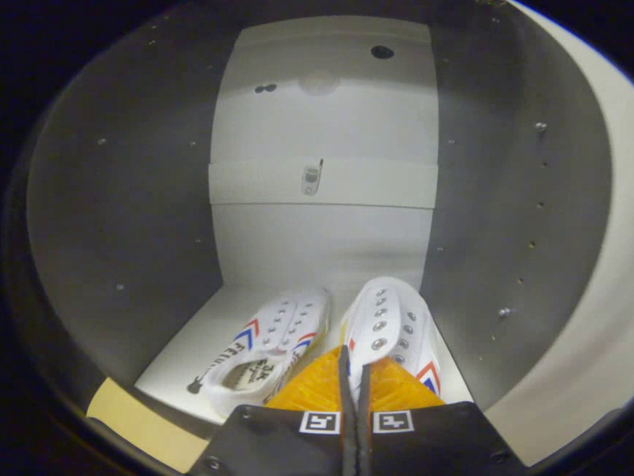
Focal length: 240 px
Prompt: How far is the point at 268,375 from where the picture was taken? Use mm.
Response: 162 mm

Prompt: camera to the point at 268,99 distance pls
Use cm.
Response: 30.5 cm

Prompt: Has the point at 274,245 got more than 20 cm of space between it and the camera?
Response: yes

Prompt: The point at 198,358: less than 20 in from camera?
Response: yes

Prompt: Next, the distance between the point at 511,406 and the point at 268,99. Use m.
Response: 0.523 m

